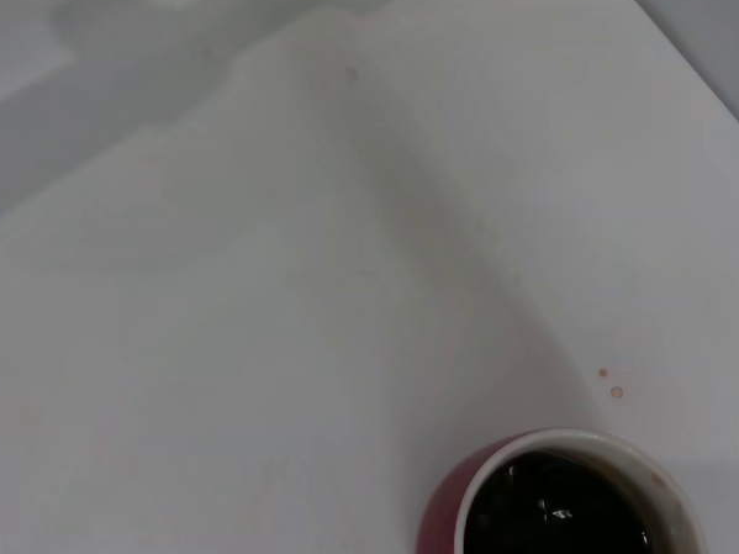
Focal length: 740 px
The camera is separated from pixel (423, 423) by 13.0 inches.
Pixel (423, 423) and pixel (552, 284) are 3.7 inches apart.
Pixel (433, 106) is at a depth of 15.7 inches.
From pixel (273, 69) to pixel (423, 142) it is 3.6 inches.
